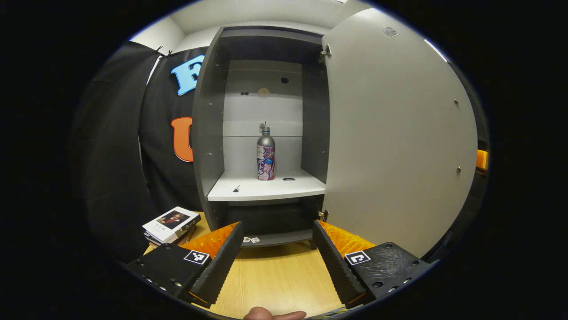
What distance is the point at (284, 88) from the camera at? Give it in cm. Answer in a sentence. Its depth is about 56.0 centimeters.
How far off is the point at (303, 169) from the point at (351, 150)? Give it in cm. Tell me briefly. Looks like 32.4 centimeters.
I'm wondering how far the point at (242, 261) is from the point at (235, 171). Give it in cm. Answer in a sentence. The distance is about 40.8 centimeters.
please estimate depth for the point at (235, 171)
Give it in cm. Tell me briefly. Approximately 56.5 centimeters.
So is the point at (351, 150) further from the camera than 12 centimeters, would you say? True or false? True.
Which of the point at (163, 150) and the point at (242, 261) is at the greater distance from the camera? Answer in a sentence. The point at (163, 150) is farther.
Measure how far the point at (284, 88) and the point at (253, 173) are from each other. Give it in cm. Tell me briefly. Around 44.5 centimeters.
Depth reading at the point at (253, 173)? Give it in cm. Answer in a sentence. The camera is 54.8 centimeters from the point at (253, 173).
